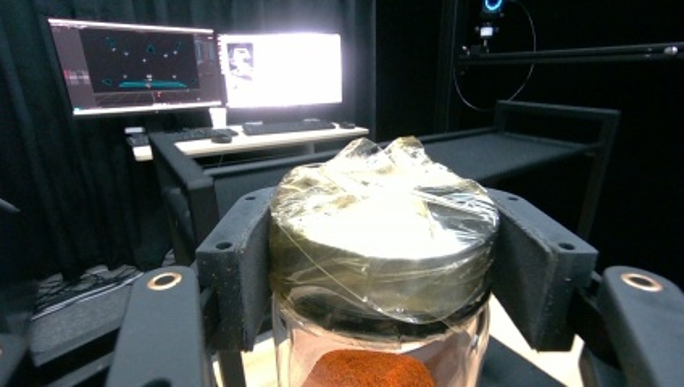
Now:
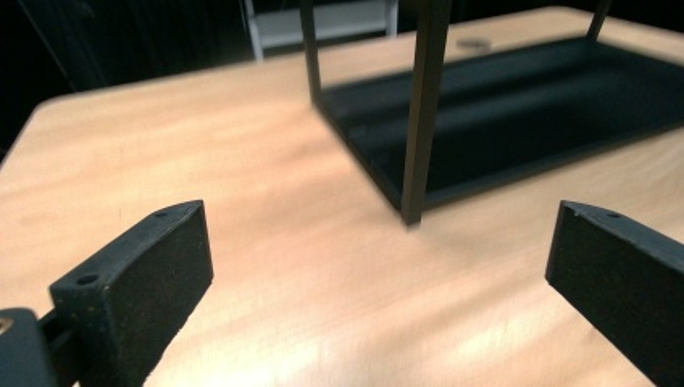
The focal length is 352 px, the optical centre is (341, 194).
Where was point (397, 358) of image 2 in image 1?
out of view
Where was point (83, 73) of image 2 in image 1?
out of view
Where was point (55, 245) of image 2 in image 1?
out of view
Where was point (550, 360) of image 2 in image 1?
out of view
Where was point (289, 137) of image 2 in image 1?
out of view
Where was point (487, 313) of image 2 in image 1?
out of view
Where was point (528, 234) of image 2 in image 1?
out of view
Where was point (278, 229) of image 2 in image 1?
out of view
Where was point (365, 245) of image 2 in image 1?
out of view
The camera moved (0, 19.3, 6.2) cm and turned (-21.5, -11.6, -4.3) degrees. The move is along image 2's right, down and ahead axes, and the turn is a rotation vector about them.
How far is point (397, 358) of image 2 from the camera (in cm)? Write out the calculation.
Same point in image 1: out of view, so can't triangulate
Estimated depth: about 14.5 cm
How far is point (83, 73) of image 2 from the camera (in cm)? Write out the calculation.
Same point in image 1: out of view, so can't triangulate
Estimated depth: about 111.7 cm
